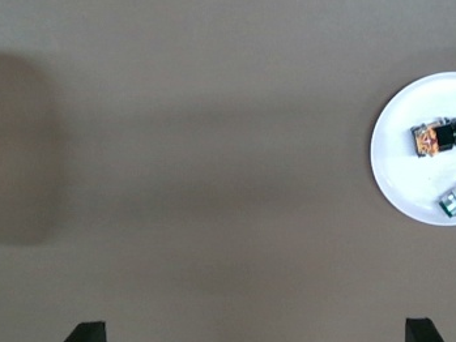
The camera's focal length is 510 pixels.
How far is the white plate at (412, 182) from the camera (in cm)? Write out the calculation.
Physical size ~ 18.3 cm
Opposite edges: (450, 72), (450, 225)
Apparent size = 225 - 72 = 153 px
Distance = focal length * physical size / apparent size = 510 * 18.3 / 153 = 61.0 cm
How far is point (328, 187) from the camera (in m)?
0.634
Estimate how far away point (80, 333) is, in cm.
14.1
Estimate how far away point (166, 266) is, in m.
0.673
